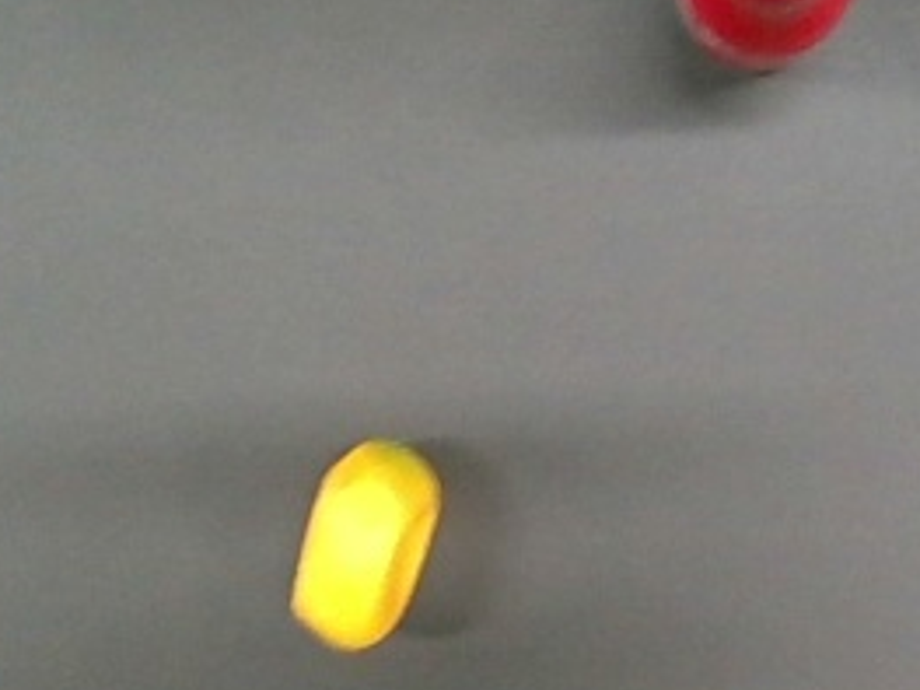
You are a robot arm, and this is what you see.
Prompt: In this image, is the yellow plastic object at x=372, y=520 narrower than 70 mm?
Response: Yep.

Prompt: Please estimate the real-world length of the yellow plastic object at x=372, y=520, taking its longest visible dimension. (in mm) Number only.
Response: 80

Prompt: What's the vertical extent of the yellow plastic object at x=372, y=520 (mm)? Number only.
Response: 42

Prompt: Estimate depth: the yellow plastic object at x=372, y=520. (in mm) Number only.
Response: 501

